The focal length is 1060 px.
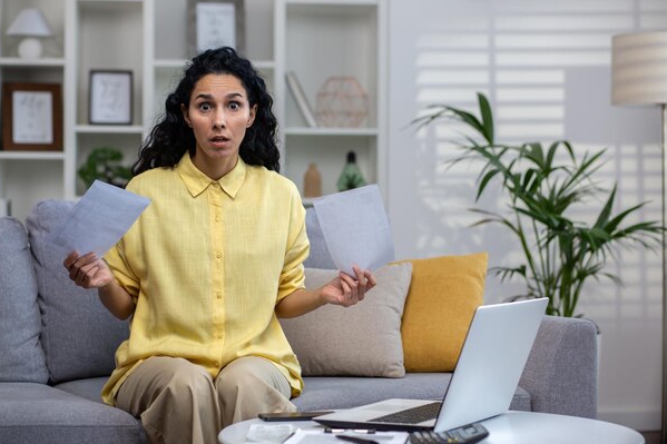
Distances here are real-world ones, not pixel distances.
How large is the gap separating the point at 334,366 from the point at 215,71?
0.88m

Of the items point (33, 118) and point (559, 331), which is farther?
point (33, 118)

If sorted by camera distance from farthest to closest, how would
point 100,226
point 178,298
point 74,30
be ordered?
1. point 74,30
2. point 178,298
3. point 100,226

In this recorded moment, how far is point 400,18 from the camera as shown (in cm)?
437

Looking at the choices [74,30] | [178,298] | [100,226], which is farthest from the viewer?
[74,30]

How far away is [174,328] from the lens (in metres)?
2.41

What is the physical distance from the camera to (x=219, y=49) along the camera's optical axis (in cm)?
253

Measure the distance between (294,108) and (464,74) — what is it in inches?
28.9

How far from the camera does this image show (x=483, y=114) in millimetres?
3904

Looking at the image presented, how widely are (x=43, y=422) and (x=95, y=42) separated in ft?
8.34

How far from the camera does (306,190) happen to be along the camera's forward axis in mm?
4446

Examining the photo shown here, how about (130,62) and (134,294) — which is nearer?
(134,294)

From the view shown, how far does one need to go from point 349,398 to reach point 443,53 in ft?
7.19

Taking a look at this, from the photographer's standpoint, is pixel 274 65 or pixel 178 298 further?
pixel 274 65

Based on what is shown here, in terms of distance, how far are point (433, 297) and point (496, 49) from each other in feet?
5.80

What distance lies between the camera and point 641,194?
4.50m

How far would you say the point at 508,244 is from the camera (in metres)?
4.42

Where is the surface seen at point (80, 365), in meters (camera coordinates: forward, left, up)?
(2.77, 0.66, -0.38)

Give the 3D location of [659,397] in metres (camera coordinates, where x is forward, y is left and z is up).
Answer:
(4.50, -1.39, -0.75)

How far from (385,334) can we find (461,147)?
156cm

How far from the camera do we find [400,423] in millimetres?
1763

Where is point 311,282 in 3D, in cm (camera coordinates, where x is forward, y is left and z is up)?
(293, 6, -17)

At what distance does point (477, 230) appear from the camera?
4399 millimetres
